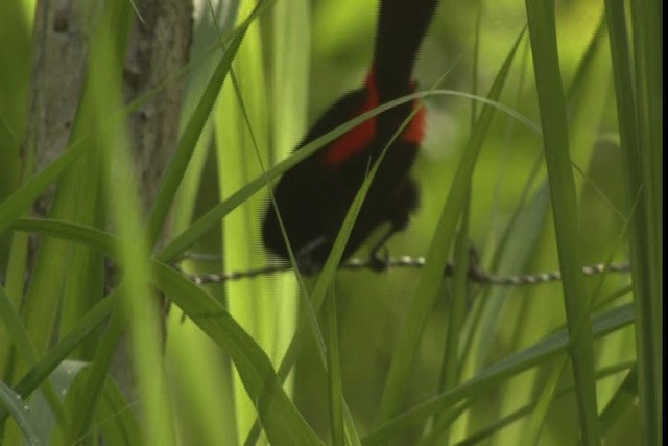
Q1. What depth would a depth sensor at the camera report for the surface at [557, 123]?
[1] 45.9 cm
[2] 85.2 cm
[3] 158.2 cm
A1. 2

Q2. What depth would a depth sensor at the camera report for the sunlit grass blade at pixel [436, 256]?
[1] 139.9 cm
[2] 95.8 cm
A2. 2

Q3. What depth would a depth sensor at the camera report for the surface at [415, 329]?
[1] 156.7 cm
[2] 94.8 cm
[3] 259.2 cm
A3. 2

Q4. What depth would a depth sensor at the camera report for the surface at [427, 7]?
[1] 216.5 cm
[2] 76.6 cm
[3] 153.1 cm
[4] 108.3 cm
A4. 4

Q5. What depth would a depth sensor at the camera report for the surface at [396, 52]?
[1] 63.0 cm
[2] 111.4 cm
A5. 2

Q6. Give me the direct distance from the surface at [396, 52] to the sunlit grass blade at pixel [436, 256].
[1] 30.9 cm
[2] 20.0 cm
A6. 2

Q7. What's the spatial distance between the surface at [427, 7] and the surface at [415, 329]?
[1] 41.6 cm
[2] 12.7 cm
[3] 7.0 cm
[4] 23.0 cm
A7. 4

